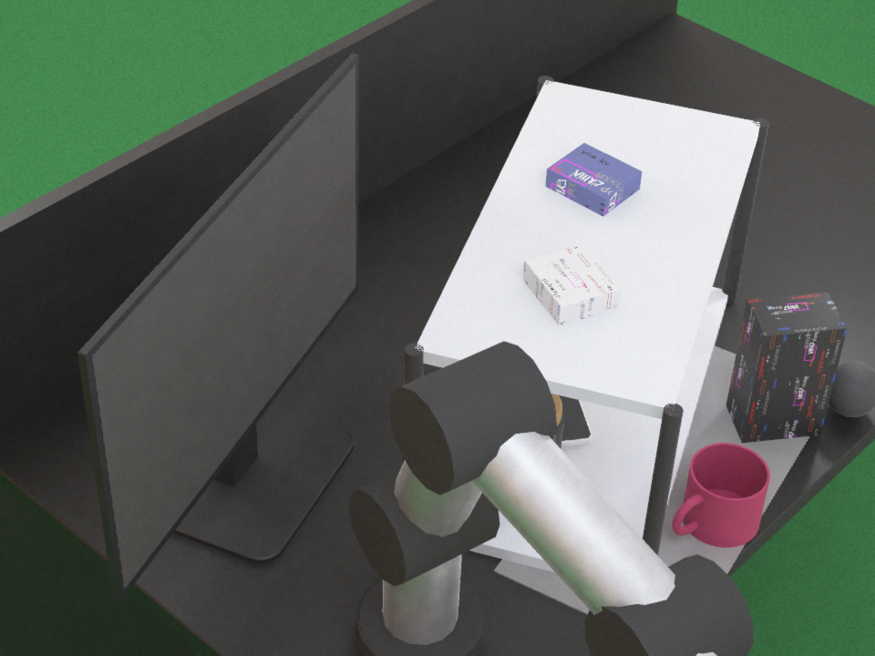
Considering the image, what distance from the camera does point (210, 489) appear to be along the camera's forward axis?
6.321 feet

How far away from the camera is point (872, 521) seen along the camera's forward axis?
111.65 inches

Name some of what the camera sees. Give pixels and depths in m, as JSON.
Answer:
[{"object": "monitor", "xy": [231, 355], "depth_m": 1.787}]

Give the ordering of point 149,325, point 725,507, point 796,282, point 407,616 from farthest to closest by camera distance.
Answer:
point 796,282 > point 725,507 > point 407,616 > point 149,325

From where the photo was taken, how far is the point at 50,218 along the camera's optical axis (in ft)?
6.278

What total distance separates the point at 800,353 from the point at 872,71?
2.102 meters

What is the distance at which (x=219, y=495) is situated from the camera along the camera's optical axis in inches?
75.63

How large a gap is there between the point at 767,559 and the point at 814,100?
29.13 inches

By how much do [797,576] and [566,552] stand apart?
1363 millimetres

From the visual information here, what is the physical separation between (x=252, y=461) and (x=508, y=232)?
0.396m

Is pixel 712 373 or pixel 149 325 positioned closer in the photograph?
pixel 149 325

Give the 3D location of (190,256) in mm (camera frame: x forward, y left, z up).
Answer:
(1629, 234, 68)

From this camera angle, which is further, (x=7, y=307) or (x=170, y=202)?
(x=170, y=202)

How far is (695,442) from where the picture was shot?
2.018 m

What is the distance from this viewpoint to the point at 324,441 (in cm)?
198.9

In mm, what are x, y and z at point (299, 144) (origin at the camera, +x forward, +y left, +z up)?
(1789, 144, 191)

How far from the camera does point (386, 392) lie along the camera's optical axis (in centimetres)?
206.9

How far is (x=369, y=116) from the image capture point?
2.272 meters
